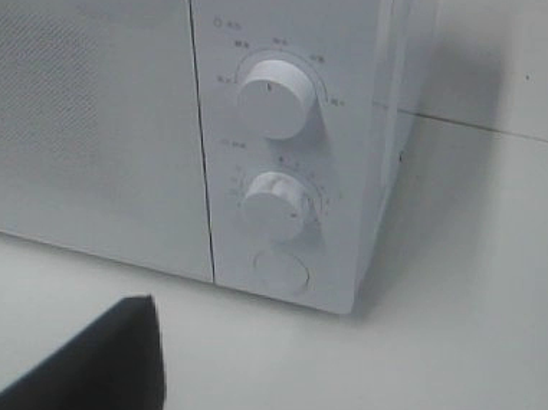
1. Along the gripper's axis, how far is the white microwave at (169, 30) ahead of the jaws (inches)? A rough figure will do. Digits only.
10
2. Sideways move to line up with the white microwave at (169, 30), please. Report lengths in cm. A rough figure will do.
left 9
